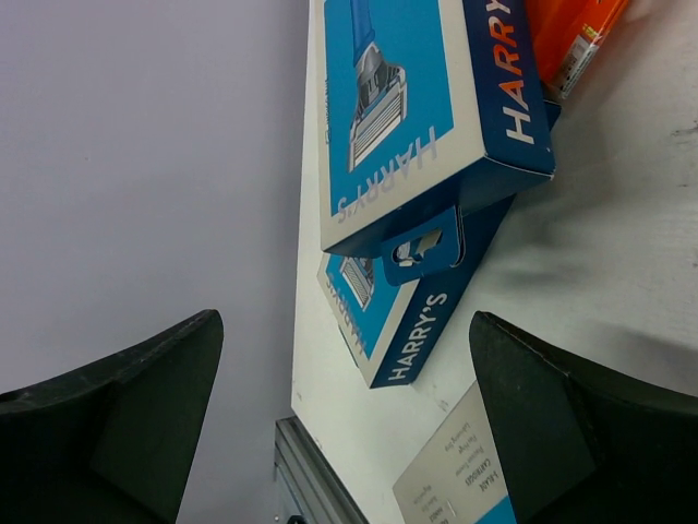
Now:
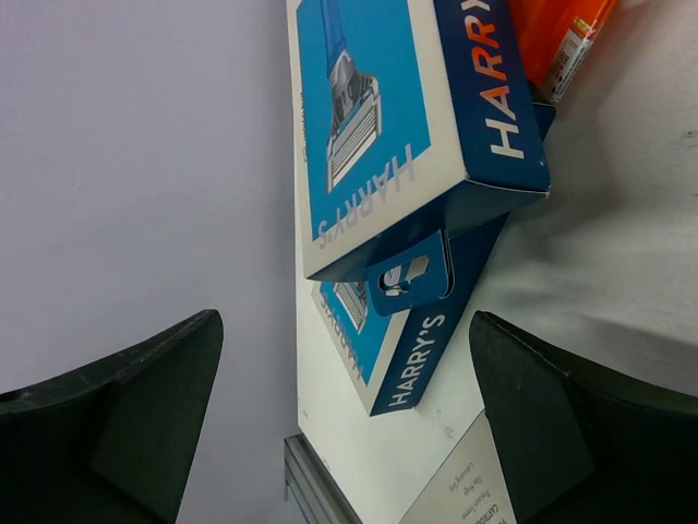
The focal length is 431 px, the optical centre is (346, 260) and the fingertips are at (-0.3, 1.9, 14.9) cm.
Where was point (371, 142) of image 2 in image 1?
[396, 125]
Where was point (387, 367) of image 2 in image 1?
[390, 341]
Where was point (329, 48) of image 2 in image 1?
[357, 39]
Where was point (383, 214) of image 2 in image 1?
[404, 189]
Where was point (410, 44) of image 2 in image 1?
[439, 38]
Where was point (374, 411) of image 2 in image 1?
[374, 383]
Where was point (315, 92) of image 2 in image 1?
[341, 79]
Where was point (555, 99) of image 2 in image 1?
[562, 96]
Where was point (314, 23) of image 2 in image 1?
[343, 16]
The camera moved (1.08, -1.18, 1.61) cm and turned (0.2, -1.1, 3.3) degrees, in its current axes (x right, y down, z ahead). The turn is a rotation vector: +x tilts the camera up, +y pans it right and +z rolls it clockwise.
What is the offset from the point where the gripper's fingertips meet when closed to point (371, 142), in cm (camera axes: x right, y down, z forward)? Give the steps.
Same point in image 1: (396, 125)
Lens distortion: small
Corrected for the turn = (396, 125) rotated by (-0.2, 1.1, -3.3) degrees = (397, 123)
Parallax in x = 397 - 371 = 26 px
Pixels from centre = 397 - 346 = 51 px
Depth = (focal length * move right - pixels from centre * move ahead) / parallax = (431 * 1.08 - 51 * 1.61) / 26 = (465.48 - 82.11) / 26 = 383.37 / 26 = 14.7 cm
Right of the camera = (x - centre x) * depth / focal length = (371 - 346) * 14.7 / 431 = 0.9 cm
Down from the camera = (y - centre y) * depth / focal length = (142 - 260) * 14.7 / 431 = -4.0 cm
From the fingertips = (right, down, depth) - fingertips = (0.9, -4.0, 14.7) - (-0.3, 1.9, 14.9) = (1.2, -5.9, -0.2) cm
Between the fingers? no
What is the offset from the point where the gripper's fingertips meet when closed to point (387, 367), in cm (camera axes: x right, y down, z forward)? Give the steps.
Same point in image 1: (390, 341)
Lens distortion: small
Corrected for the turn = (390, 341) rotated by (-0.2, 1.1, -3.3) degrees = (403, 340)
Parallax in y = 340 - 367 = -27 px
Pixels from centre = 340 - 260 = 80 px
Depth = (focal length * move down - pixels from centre * move ahead) / parallax = (431 * (-1.18) - 80 * 1.61) / (-27) = (-508.58 - 128.8) / (-27) = -637.38 / (-27) = 23.6 cm
Right of the camera = (x - centre x) * depth / focal length = (387 - 346) * 23.6 / 431 = 2.2 cm
Down from the camera = (y - centre y) * depth / focal length = (367 - 260) * 23.6 / 431 = 5.9 cm
From the fingertips = (right, down, depth) - fingertips = (2.2, 5.9, 23.6) - (-0.3, 1.9, 14.9) = (2.5, 4.0, 8.7) cm
Between the fingers? no
